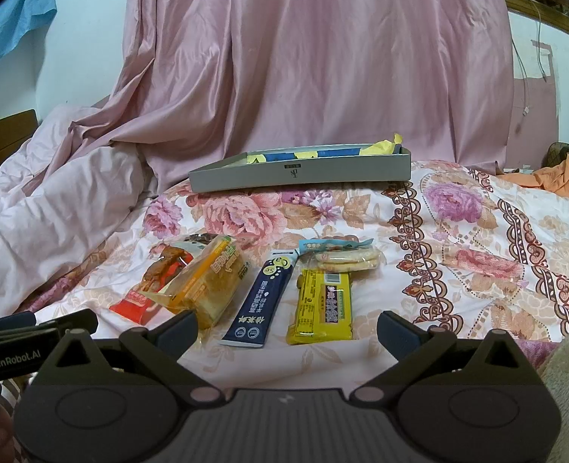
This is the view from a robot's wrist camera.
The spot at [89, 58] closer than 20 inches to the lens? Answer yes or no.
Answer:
No
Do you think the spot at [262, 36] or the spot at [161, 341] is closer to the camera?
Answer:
The spot at [161, 341]
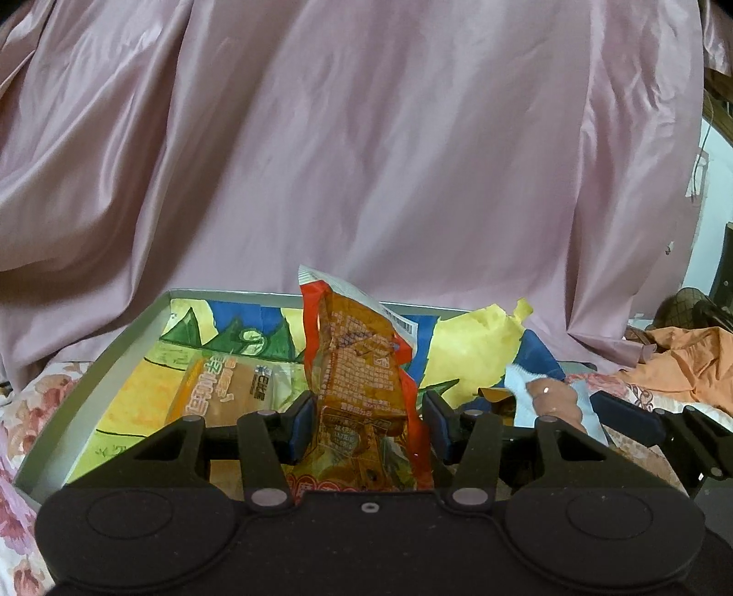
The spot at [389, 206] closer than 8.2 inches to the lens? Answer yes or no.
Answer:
No
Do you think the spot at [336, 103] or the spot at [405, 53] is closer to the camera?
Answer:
The spot at [405, 53]
